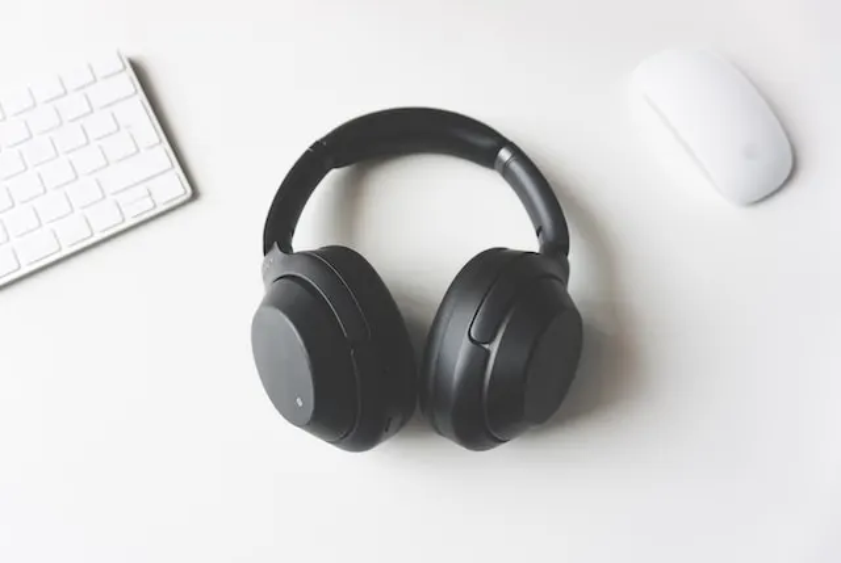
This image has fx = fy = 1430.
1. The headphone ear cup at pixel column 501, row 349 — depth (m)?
0.746 m.
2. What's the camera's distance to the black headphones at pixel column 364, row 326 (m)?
0.751 m.
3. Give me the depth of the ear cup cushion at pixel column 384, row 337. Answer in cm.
75.7 cm.
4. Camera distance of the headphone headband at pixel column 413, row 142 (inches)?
33.1 in.
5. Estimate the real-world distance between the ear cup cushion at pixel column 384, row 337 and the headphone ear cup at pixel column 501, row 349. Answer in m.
0.062 m.
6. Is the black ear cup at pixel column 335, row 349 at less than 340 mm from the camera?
No.
